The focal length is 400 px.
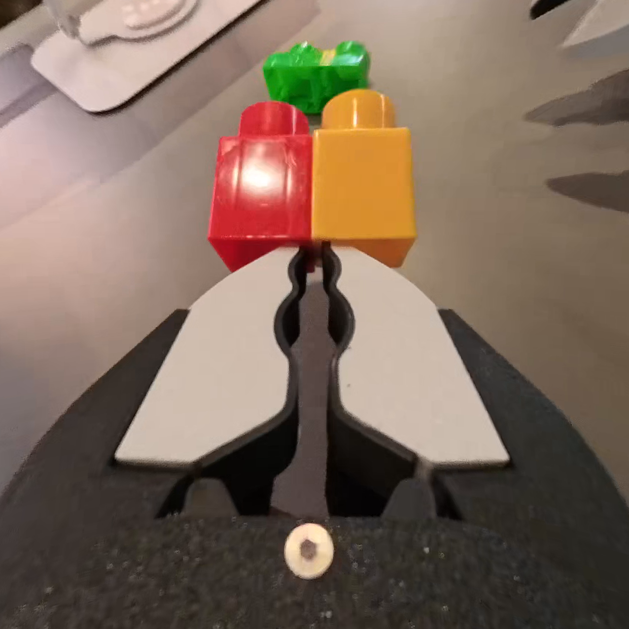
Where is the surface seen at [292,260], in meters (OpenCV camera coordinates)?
(-0.006, -0.017, 0.113)

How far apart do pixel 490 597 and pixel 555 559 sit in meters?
0.013

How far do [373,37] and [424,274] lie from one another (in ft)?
0.660

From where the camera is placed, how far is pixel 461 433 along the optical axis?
0.070m

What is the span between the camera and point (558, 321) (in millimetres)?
173

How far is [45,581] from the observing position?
5.3 cm

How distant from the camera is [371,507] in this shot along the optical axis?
0.162 metres

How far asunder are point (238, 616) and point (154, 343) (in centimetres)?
5.4

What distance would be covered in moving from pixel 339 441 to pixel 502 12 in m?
0.322

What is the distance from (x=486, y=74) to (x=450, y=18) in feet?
0.219

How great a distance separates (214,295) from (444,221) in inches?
5.73

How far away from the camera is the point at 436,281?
0.191m

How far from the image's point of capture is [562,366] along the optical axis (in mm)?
166

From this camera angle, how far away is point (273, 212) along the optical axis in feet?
0.390

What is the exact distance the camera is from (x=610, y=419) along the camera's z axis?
0.510 ft

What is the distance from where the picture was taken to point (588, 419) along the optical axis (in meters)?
0.157

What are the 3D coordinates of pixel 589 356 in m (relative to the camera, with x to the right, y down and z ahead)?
(0.113, 0.016, 0.165)

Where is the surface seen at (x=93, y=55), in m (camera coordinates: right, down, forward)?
(-0.200, -0.236, 0.337)
